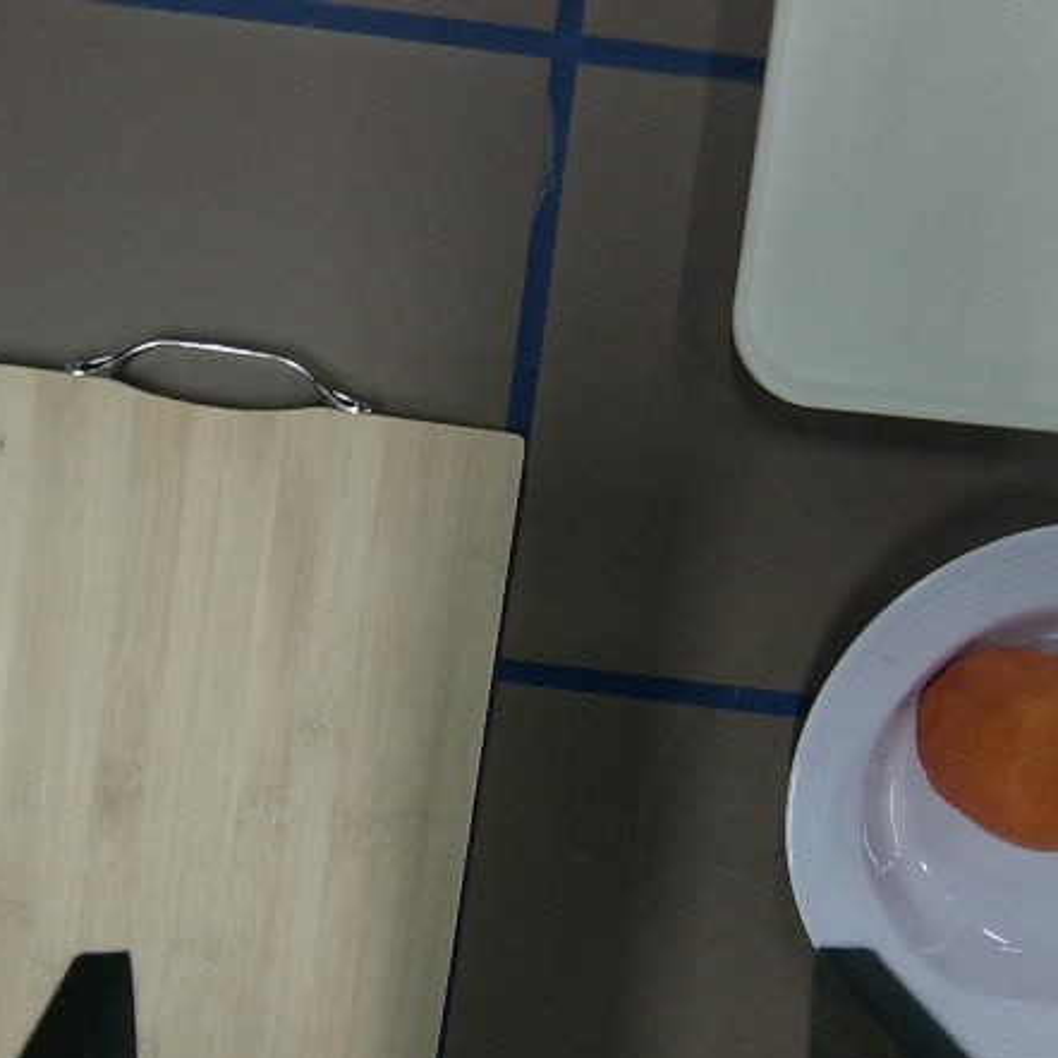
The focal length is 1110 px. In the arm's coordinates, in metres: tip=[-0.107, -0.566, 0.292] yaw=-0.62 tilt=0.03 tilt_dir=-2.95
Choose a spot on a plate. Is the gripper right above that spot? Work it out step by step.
Plate: at (1011, 939)
Where the gripper would land: (422, 637)
Offset right in the image ~ 0.239 m
Offset up in the image ~ -0.128 m
Image right, in the arm's axes = (cos(yaw), sin(yaw)) = (cos(-0.62), sin(-0.62)) = (0.814, -0.581)
Image up, in the arm's axes = (-sin(yaw), cos(yaw)) = (0.581, 0.814)
Move = offset right * image right + offset up * image up = 0.239 * (0.814, -0.581) + (-0.128) * (0.581, 0.814) = (0.120, -0.243) m
New position = tip + move = (-0.107, -0.566) + (0.120, -0.243) = (0.013, -0.809) m
Distance to move = sqrt(0.120**2 + (-0.243)**2) = 0.271 m
Lined up (within 0.02 m)? 0.271 >= 0.02, so no
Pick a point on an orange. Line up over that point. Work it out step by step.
Orange: at (1028, 731)
Where the gripper would land: (422, 637)
Offset right in the image ~ 0.207 m
Offset up in the image ~ -0.025 m
Image right, in the arm's axes = (cos(yaw), sin(yaw)) = (cos(-0.62), sin(-0.62)) = (0.814, -0.581)
Image up, in the arm's axes = (-sin(yaw), cos(yaw)) = (0.581, 0.814)
Move = offset right * image right + offset up * image up = 0.207 * (0.814, -0.581) + (-0.025) * (0.581, 0.814) = (0.154, -0.141) m
New position = tip + move = (-0.107, -0.566) + (0.154, -0.141) = (0.047, -0.707) m
Distance to move = sqrt(0.154**2 + (-0.141)**2) = 0.209 m
Lined up to begin with (within 0.02 m)? 0.209 >= 0.02, so no
